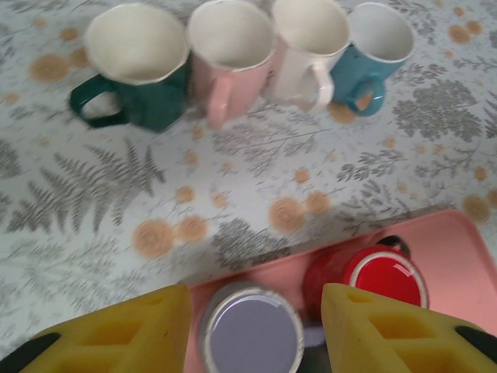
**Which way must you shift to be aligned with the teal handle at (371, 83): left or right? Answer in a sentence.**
The teal handle at (371, 83) lies to the gripper's right.

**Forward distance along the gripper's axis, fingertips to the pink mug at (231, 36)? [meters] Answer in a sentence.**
Measured along the approach axis, the fingertips are short of the pink mug at (231, 36) by 0.270 m.

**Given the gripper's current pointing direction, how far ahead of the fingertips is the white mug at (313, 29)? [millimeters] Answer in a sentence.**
The approach depth from the fingertips to the white mug at (313, 29) is about 295 mm.

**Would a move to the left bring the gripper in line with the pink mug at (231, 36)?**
yep

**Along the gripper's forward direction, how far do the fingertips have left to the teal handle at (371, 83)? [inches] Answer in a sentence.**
The approach-axis offset between the TCP and the teal handle at (371, 83) is 10.7 in.

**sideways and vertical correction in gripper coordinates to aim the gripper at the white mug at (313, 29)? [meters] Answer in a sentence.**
The alignment correction needed for the white mug at (313, 29) in the gripper's own frame is 0.064 m right and 0.083 m up.

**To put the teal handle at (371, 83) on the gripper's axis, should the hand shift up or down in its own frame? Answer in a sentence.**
For pointing at the teal handle at (371, 83), the required vertical shift in the end effector's frame is up.

